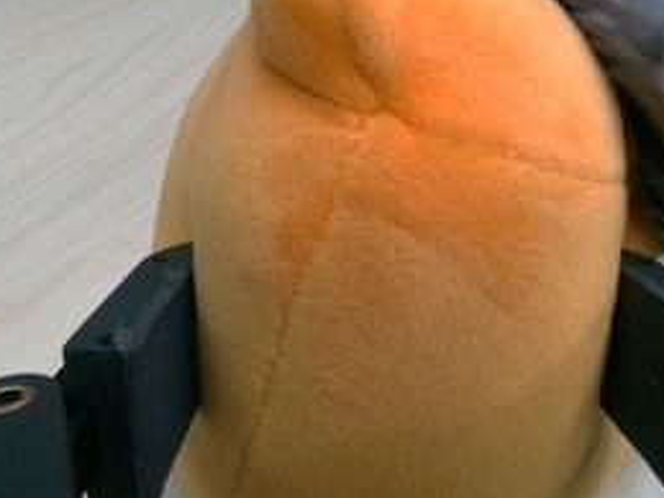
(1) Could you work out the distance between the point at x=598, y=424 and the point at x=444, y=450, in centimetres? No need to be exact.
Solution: 3
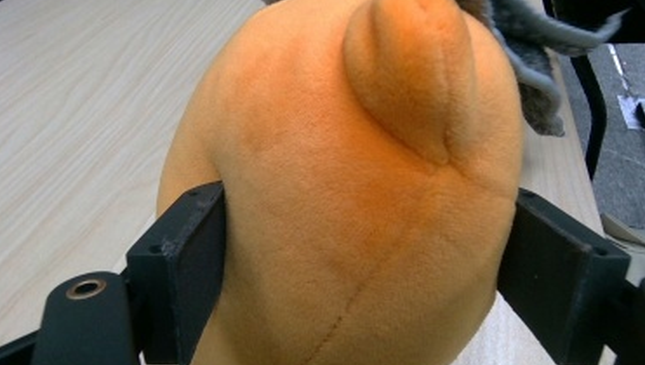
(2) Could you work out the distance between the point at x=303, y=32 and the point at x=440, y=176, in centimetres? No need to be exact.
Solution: 4
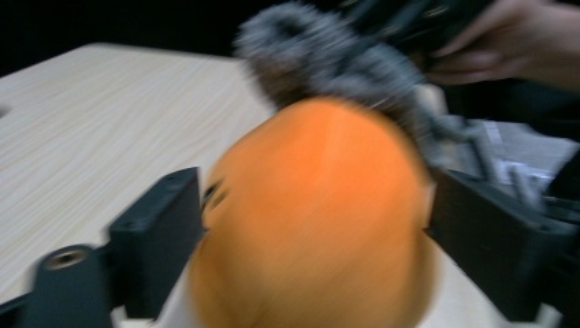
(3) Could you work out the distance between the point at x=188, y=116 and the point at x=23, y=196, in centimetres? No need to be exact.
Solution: 16
